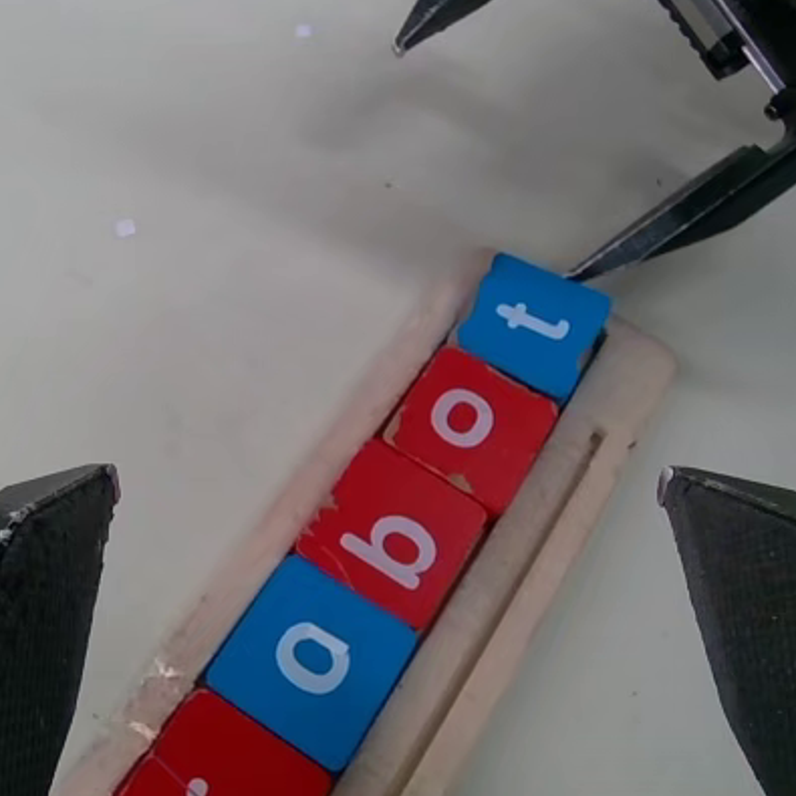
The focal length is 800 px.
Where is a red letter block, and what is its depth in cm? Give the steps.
Pixel: (472, 424)
Endpoints: (410, 389), (530, 463)
Size in pixels = √((530 − 410)² + (463 − 389)²) = 141 px
Actual size ≈ 3.1 cm
Depth = focal length × actual size / size in pixels = 800 × 3.1 / 141 = 17.6 cm
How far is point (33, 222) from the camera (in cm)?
19.3
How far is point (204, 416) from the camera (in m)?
0.175
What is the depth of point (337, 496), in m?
0.164
